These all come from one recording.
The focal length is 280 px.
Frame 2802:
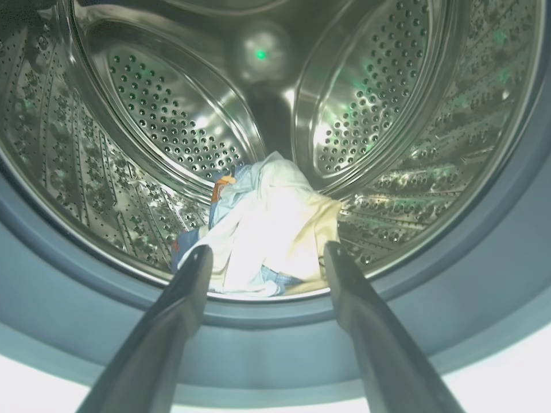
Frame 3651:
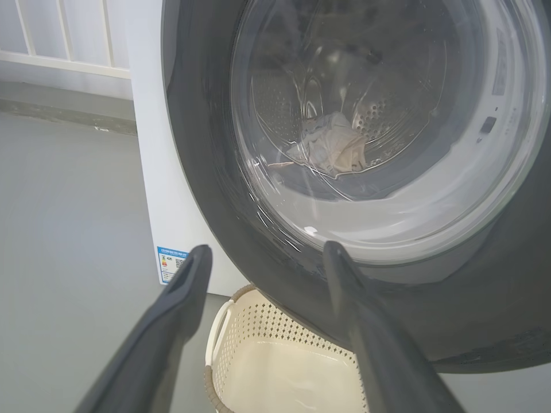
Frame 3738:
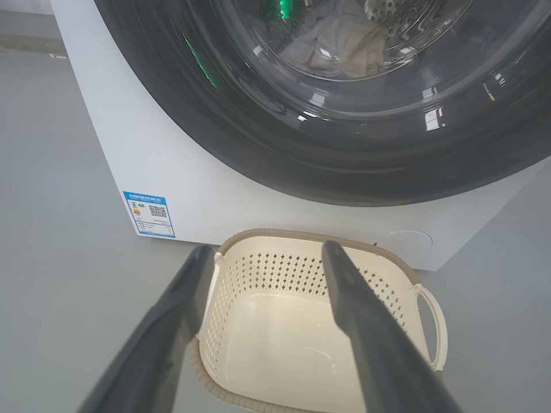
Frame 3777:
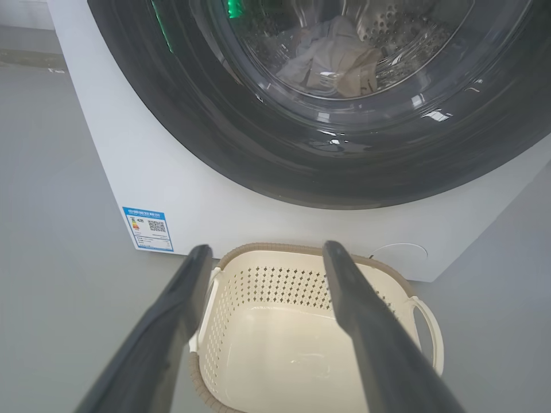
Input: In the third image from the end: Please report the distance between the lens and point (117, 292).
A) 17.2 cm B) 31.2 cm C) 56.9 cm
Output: C)
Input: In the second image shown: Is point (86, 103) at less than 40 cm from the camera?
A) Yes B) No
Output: B)
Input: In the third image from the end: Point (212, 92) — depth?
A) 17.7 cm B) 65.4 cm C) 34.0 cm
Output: C)
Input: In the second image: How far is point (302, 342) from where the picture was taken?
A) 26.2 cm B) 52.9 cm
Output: B)
